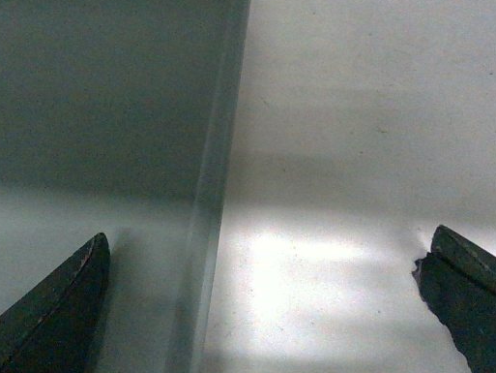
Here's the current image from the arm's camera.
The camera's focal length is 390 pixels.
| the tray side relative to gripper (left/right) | left |
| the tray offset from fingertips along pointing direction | 57mm |
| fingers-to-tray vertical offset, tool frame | up by 24mm |
